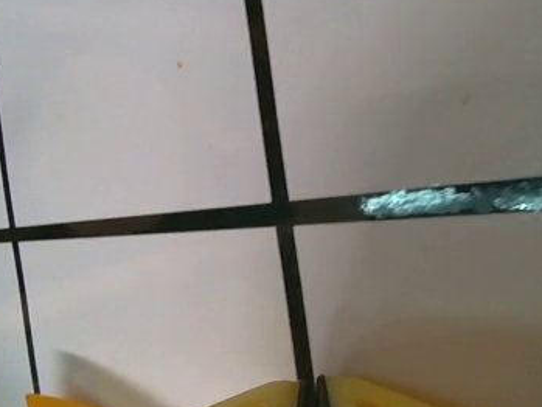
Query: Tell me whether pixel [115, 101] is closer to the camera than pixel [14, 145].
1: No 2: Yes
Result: 2: Yes
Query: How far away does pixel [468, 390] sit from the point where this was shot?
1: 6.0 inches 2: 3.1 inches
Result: 2: 3.1 inches
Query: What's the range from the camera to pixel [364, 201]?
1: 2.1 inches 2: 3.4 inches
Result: 2: 3.4 inches
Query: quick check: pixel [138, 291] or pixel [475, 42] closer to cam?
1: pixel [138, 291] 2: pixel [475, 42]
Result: 2: pixel [475, 42]
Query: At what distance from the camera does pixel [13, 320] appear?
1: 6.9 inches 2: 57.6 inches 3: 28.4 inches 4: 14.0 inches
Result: 1: 6.9 inches
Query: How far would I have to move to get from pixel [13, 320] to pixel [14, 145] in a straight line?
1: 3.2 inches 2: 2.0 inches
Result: 2: 2.0 inches
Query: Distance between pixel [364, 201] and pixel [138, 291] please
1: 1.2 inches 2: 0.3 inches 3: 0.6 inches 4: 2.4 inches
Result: 4: 2.4 inches
